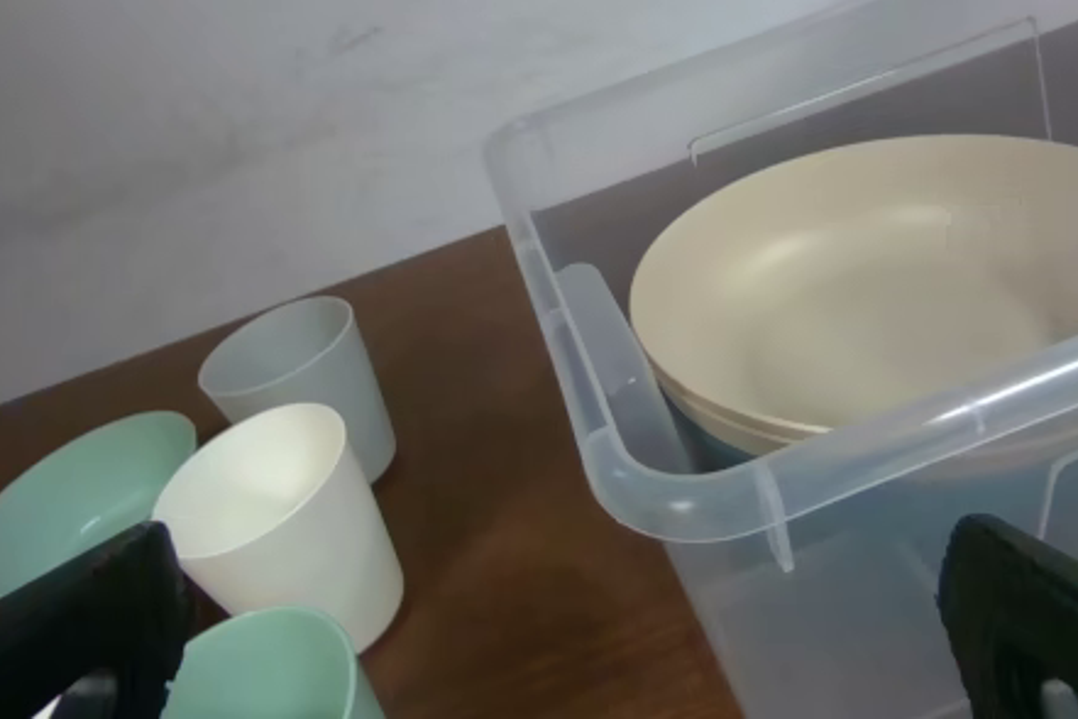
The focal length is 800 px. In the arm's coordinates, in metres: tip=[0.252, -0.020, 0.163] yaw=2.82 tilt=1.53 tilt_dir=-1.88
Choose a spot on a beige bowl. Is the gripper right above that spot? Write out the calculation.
Beige bowl: pixel (898, 262)
Spot straight below the gripper: below the picture
Gap right in the picture ~ 0.120 m
Gap up in the picture ~ 0.264 m
Picture right, in the arm's axes = (cos(yaw), sin(yaw)) = (cos(2.82), sin(2.82)) = (-0.949, 0.316)
Picture up, in the arm's axes = (-sin(yaw), cos(yaw)) = (-0.316, -0.949)
Move = gap right * picture right + gap up * picture up = 0.120 * (-0.949, 0.316) + 0.264 * (-0.316, -0.949) = (-0.197, -0.213) m
New position = tip + move = (0.252, -0.020) + (-0.197, -0.213) = (0.055, -0.233) m
Length of the move = sqrt((-0.197)**2 + (-0.213)**2) = 0.290 m
Lined up (within 0.02 m)? 0.290 >= 0.02, so no
